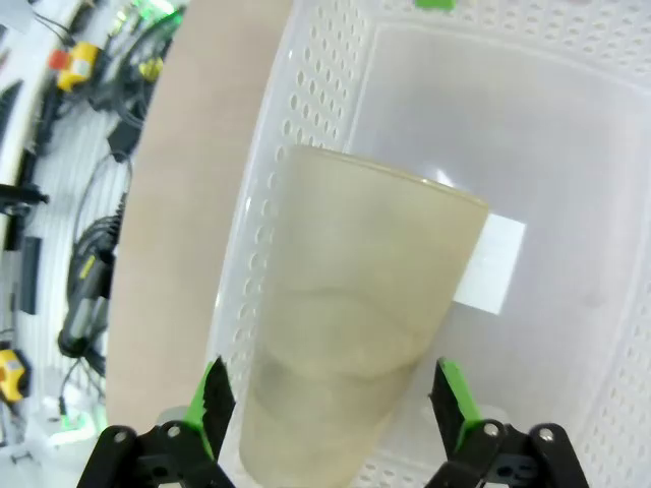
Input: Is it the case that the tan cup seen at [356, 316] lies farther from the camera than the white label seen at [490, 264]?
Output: No
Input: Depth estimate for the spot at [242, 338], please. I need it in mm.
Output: 164
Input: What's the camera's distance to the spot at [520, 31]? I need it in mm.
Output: 158
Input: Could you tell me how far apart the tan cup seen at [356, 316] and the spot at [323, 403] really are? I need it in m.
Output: 0.039
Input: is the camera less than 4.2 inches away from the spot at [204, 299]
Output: No
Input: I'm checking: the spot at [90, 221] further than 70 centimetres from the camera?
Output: No
